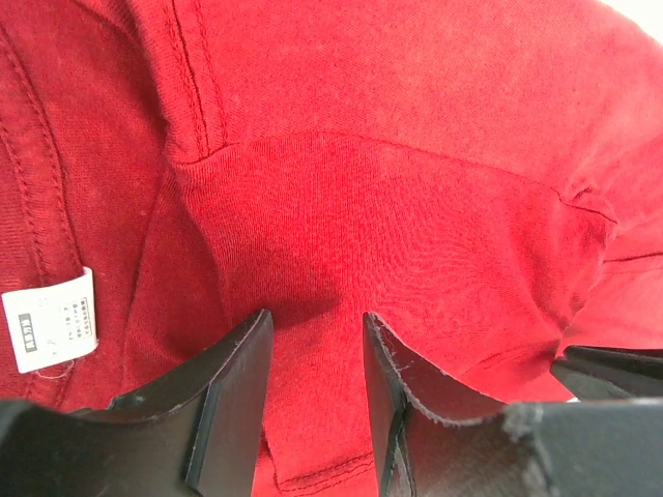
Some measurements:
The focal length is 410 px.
**Question:** What depth would a depth sensor at the camera report for pixel (525, 363)? [centimetres]
**Answer:** 23.5

**Question:** What's the range from the camera to pixel (429, 229)? [centimetres]
**Answer:** 16.6

**Question:** Would you say pixel (401, 30) sits under 9.8 cm away from the camera? True or false?
**Answer:** False.

**Question:** Tell me how far it is between pixel (429, 229) and pixel (401, 30). [centimetres]
**Answer:** 7.4

**Question:** Is it pixel (456, 136) or pixel (119, 20) that's closer to the camera?
**Answer:** pixel (119, 20)

